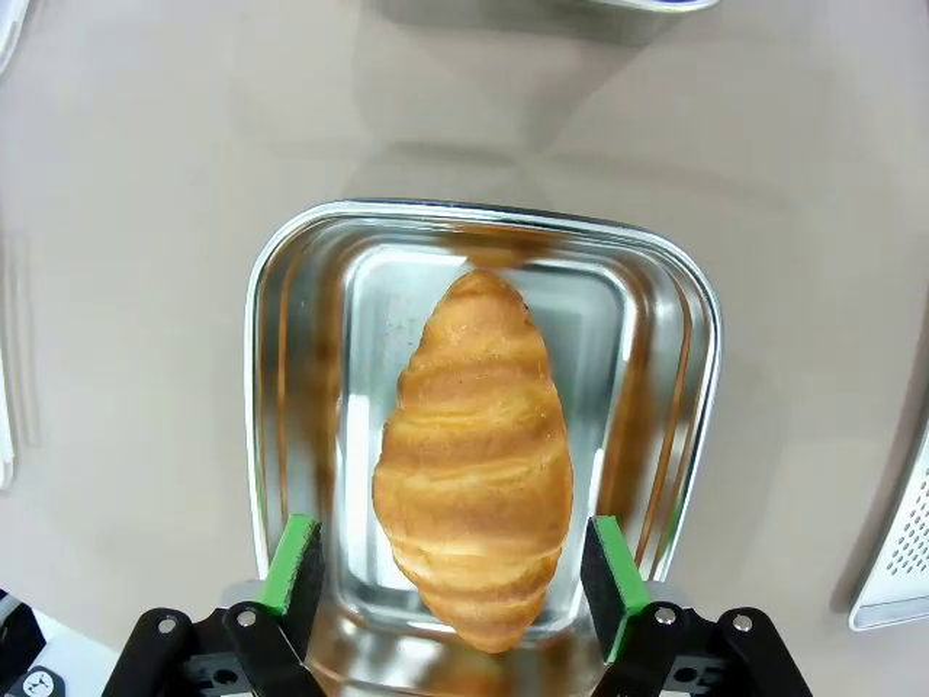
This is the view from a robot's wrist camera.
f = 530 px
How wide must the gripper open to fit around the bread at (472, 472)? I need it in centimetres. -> My estimate is 6.1 cm.
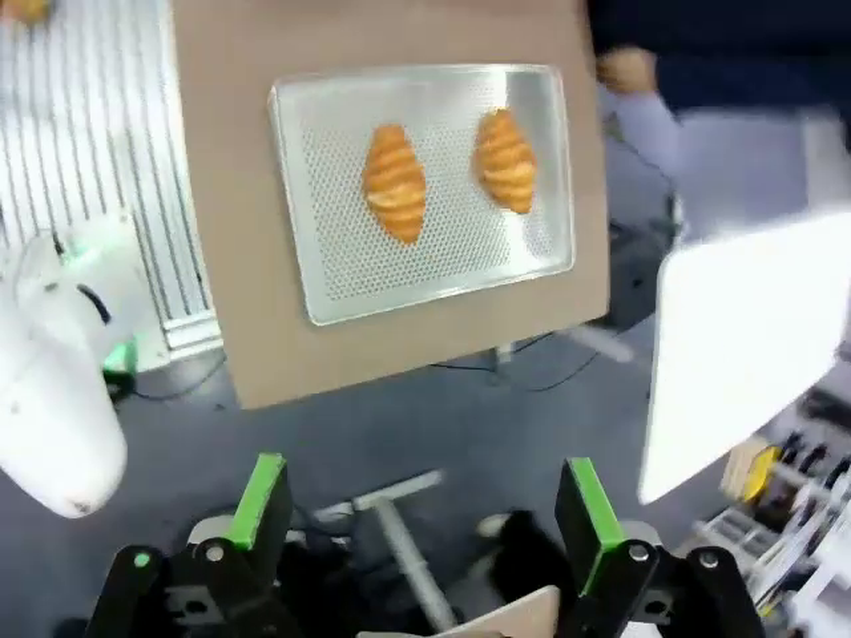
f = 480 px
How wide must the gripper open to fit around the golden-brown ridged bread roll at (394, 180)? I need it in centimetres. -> My estimate is 7.3 cm.
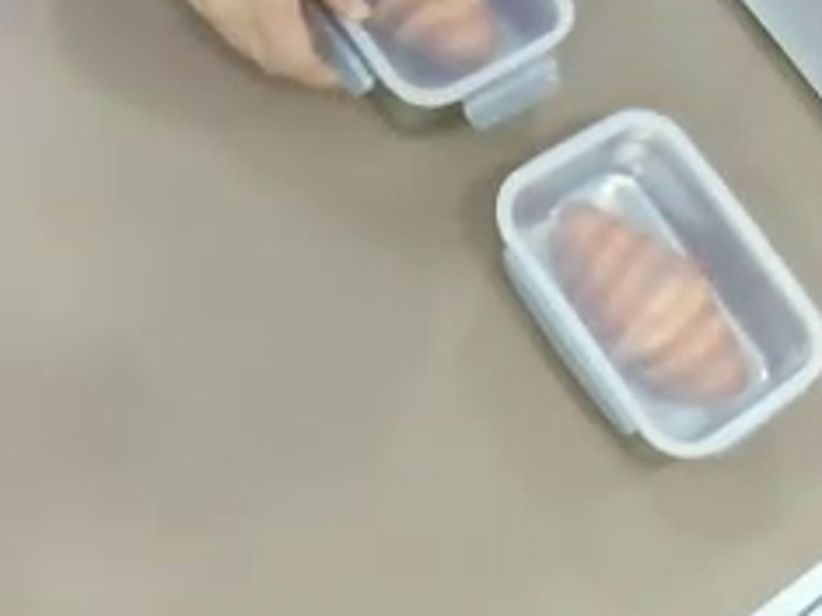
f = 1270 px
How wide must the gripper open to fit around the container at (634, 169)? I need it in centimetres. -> My estimate is 19.8 cm.
